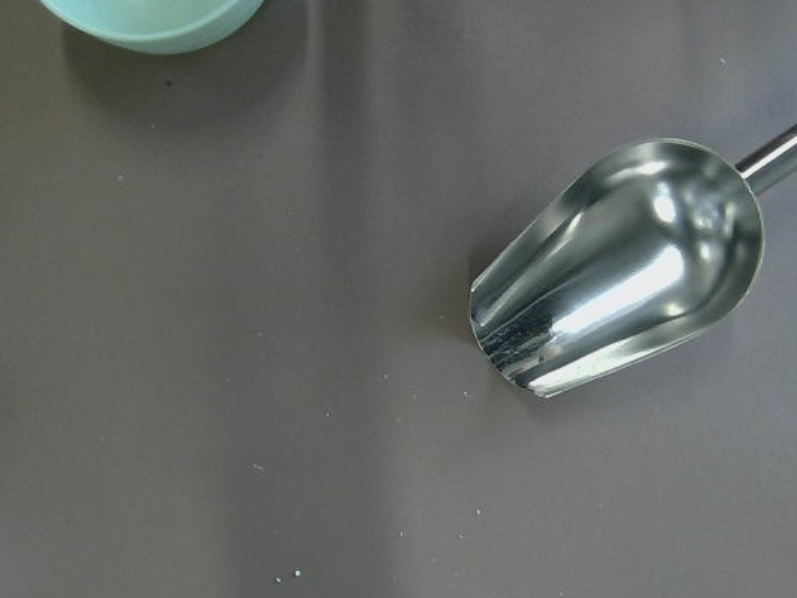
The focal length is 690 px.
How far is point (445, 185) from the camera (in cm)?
37.3
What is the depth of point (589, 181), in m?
0.34
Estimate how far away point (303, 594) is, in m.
0.37
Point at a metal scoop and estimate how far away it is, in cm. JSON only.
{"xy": [644, 251], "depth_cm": 34.4}
